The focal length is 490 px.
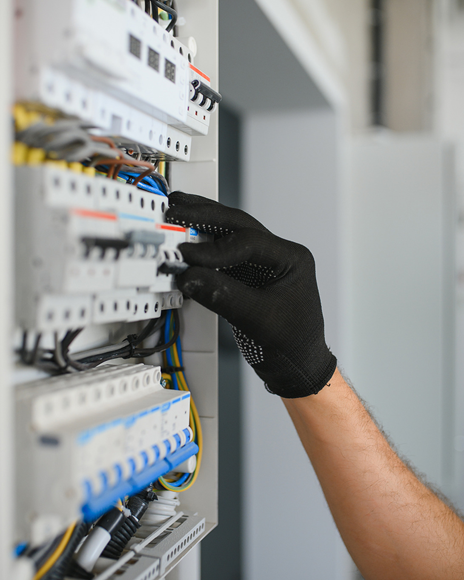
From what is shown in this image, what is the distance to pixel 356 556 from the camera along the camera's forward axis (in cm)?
77

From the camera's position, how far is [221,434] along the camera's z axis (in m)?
1.89

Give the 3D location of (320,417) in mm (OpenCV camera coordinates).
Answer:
(127, 184, 701)

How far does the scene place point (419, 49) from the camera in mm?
2783

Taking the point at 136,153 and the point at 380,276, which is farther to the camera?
the point at 380,276

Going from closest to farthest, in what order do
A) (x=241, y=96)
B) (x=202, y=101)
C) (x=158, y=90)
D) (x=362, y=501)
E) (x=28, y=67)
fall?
(x=28, y=67), (x=158, y=90), (x=202, y=101), (x=362, y=501), (x=241, y=96)

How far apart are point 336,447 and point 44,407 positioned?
18.8 inches

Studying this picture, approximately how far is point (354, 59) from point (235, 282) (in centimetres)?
233

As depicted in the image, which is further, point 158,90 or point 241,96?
point 241,96

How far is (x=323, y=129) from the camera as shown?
180 cm

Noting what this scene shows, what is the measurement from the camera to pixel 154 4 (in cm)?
56

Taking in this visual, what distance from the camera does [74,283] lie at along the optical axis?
14.2 inches

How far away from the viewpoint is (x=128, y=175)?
0.54 metres

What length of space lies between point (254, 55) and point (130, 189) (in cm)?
97

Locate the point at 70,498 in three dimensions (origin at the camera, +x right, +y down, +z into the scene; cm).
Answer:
(-12, 15, 34)

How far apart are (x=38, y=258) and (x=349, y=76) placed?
230 cm

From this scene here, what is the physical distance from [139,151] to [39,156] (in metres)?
0.17

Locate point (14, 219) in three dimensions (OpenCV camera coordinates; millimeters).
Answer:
(-168, -55, 375)

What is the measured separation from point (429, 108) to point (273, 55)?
179cm

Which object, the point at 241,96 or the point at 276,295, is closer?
the point at 276,295

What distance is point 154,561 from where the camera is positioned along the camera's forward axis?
490 millimetres

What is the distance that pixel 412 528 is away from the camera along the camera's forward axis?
0.75 metres

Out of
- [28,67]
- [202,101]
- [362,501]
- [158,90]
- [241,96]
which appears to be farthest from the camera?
[241,96]
